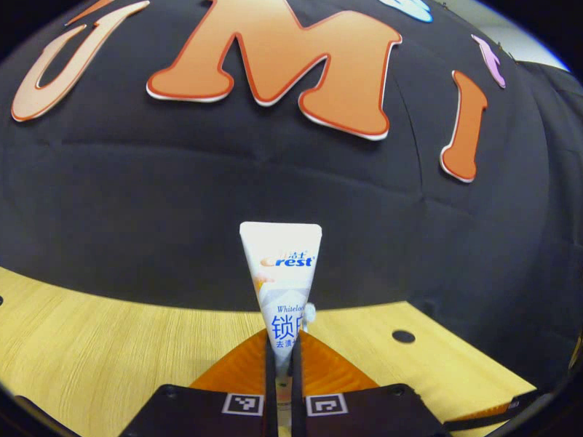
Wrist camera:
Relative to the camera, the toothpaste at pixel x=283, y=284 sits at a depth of 10.3 cm.
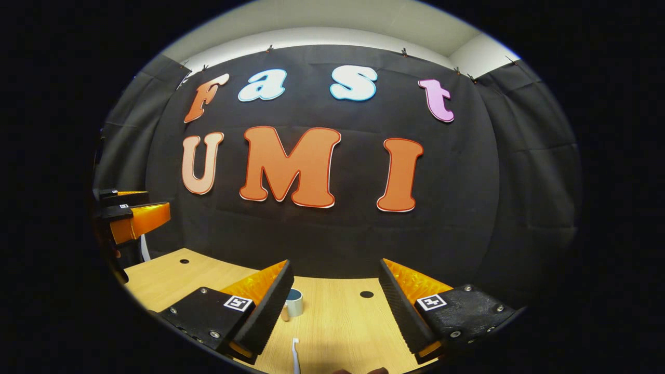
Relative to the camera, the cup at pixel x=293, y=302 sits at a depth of 33.8 cm.
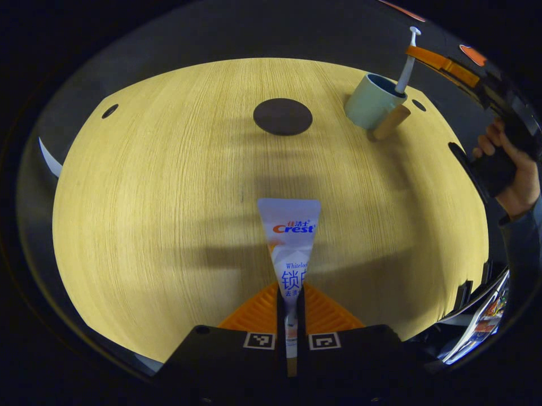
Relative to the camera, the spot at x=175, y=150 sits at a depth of 22.8 cm.
